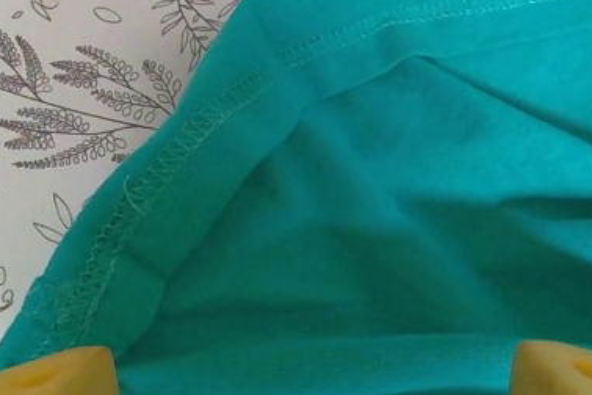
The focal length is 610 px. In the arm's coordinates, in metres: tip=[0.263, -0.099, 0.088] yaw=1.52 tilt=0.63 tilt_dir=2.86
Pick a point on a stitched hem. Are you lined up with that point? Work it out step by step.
Stitched hem: pixel (267, 69)
Going straight down, the gripper lands at: (270, 319)
Error right in the picture ≈ -0.002 m
Error up in the picture ≈ 0.064 m
Picture right, in the arm's axes = (cos(yaw), sin(yaw)) = (cos(1.52), sin(1.52)) = (0.051, 0.999)
Picture up, in the arm's axes = (-sin(yaw), cos(yaw)) = (-0.999, 0.051)
Move = error right × picture right + error up × picture up = -0.002 × (0.051, 0.999) + 0.064 × (-0.999, 0.051) = (-0.064, 0.001) m
New position = tip + move = (0.263, -0.099) + (-0.064, 0.001) = (0.199, -0.098) m
Distance to move = √((-0.064)² + 0.001²) = 0.064 m
Lined up (within 0.02 m)? 0.064 ≥ 0.02, so no
